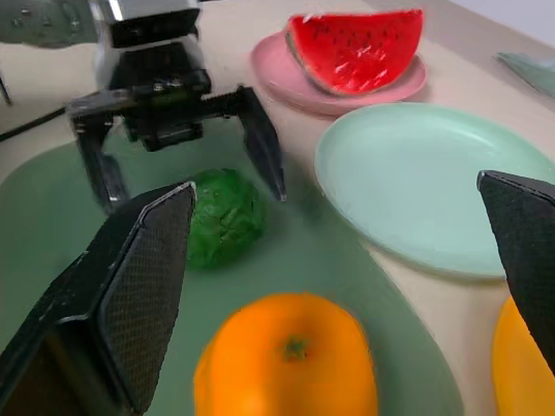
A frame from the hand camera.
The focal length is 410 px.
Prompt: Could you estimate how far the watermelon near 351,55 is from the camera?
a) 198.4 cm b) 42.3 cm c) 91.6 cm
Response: b

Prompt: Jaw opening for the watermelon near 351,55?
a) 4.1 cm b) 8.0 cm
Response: b

